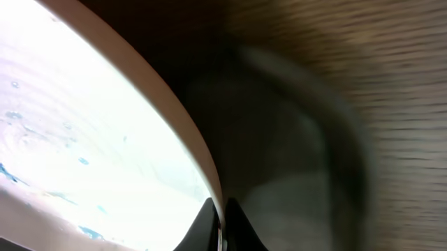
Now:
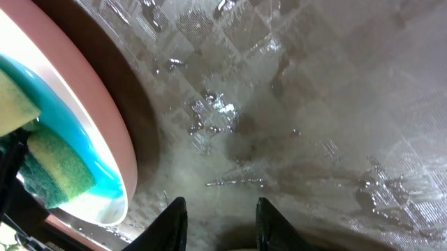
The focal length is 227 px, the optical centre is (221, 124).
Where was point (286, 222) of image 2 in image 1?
on the gripper
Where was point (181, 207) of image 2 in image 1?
on the gripper
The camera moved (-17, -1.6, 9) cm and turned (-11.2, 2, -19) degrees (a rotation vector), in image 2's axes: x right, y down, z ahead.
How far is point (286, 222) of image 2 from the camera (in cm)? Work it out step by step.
Same point in image 1: it moves with the camera, so can't triangulate
Estimated depth ≈ 7.0 cm
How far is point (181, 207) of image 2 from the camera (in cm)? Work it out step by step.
Same point in image 1: it moves with the camera, so can't triangulate
Estimated depth ≈ 8.4 cm
